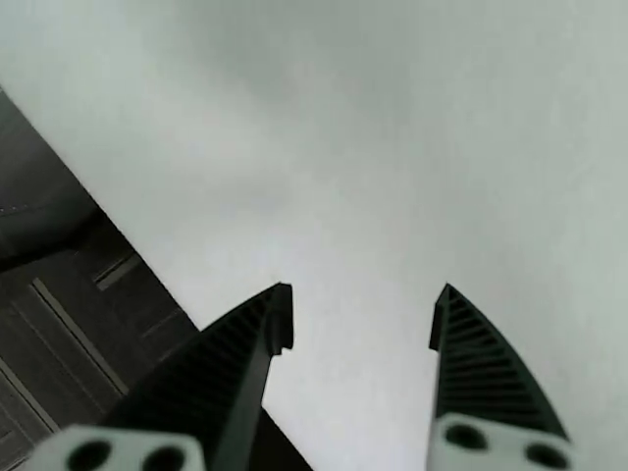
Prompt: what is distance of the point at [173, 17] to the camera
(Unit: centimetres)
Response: 17.0

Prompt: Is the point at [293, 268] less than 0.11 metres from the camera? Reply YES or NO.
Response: NO

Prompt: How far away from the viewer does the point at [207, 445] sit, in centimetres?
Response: 7.7

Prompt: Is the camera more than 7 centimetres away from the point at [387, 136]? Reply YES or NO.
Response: YES

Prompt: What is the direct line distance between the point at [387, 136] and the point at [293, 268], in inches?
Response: 2.6

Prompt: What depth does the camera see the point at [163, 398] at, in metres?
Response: 0.086

